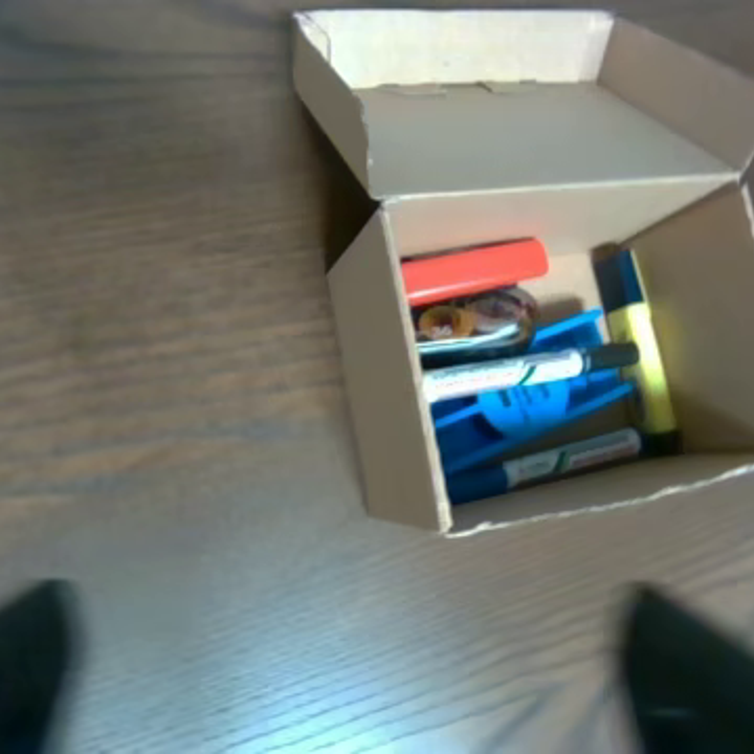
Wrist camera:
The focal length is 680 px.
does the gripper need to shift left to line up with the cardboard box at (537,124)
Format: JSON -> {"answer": false}
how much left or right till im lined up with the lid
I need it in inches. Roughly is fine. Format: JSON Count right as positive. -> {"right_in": 3}
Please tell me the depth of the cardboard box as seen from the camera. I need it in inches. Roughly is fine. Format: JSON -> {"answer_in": 14}
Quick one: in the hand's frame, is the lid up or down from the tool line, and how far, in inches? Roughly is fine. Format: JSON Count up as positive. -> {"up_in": 2}
